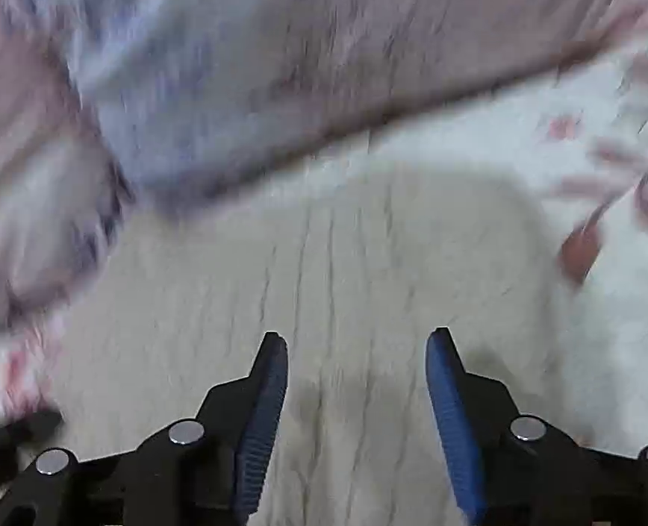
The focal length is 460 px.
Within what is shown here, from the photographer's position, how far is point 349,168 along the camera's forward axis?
0.907 ft

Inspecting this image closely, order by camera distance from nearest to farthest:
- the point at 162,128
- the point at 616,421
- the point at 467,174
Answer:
the point at 616,421 < the point at 467,174 < the point at 162,128

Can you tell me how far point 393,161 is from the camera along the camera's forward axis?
0.259 m

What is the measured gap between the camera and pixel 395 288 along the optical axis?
8.12 inches

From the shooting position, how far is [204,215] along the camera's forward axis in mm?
324

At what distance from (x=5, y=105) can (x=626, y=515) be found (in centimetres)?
40.6

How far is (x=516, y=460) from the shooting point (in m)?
0.073

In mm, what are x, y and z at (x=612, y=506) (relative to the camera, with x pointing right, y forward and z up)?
(50, 61, -45)

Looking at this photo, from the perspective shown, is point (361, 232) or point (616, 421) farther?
point (361, 232)

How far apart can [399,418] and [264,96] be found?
0.648 ft

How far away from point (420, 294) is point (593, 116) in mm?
133

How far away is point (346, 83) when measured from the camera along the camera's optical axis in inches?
10.10

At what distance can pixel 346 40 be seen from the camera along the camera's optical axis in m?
0.233

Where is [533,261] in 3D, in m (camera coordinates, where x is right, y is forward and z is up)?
(0.087, 0.178, 0.000)

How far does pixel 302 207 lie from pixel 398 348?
0.119 meters

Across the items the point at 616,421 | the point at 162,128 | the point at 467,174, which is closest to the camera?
the point at 616,421

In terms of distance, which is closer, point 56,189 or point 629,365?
point 629,365

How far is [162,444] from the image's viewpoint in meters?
0.079

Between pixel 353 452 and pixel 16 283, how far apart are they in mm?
336

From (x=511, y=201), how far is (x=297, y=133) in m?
0.146

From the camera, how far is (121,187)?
1.131 feet

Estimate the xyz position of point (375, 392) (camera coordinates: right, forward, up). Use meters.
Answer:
(0.020, 0.181, -0.053)

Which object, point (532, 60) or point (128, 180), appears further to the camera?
point (128, 180)
